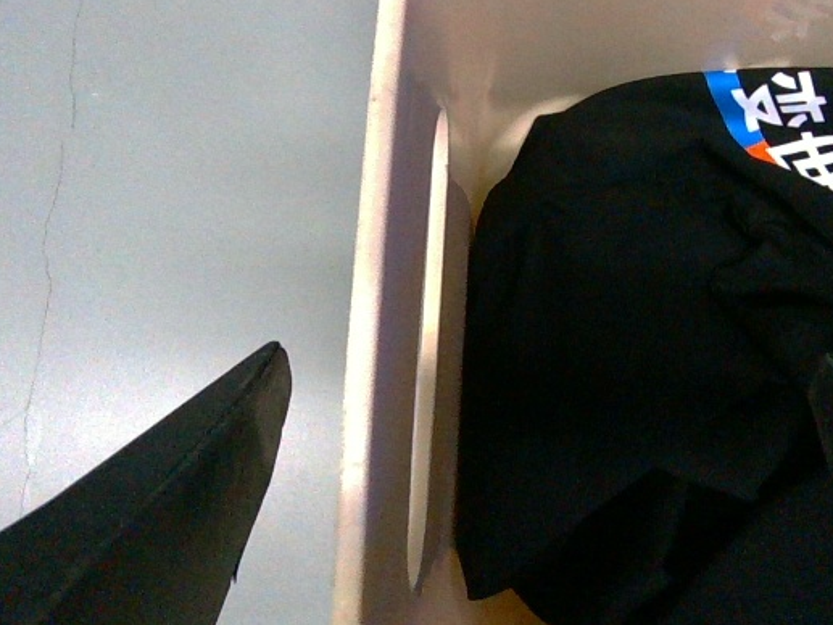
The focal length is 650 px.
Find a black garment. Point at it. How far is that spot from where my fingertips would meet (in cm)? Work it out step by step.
Where the fingertips would meet: pixel (553, 368), depth: about 10.2 cm
Black garment: pixel (666, 277), depth: about 24.6 cm
Ahead = object depth - fingertip depth = 24.6 - 10.2 = 14.4 cm
Right of the fingertips: about 5.8 cm
Down from the fingertips: about -0.8 cm
Distance = sqrt(ahead^2 + right^2 + down^2) = sqrt(14.4^2 + 5.8^2 + (-0.8)^2) = 15.5 cm
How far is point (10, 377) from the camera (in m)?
0.28
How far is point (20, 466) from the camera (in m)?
0.27
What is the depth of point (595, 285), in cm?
24.0
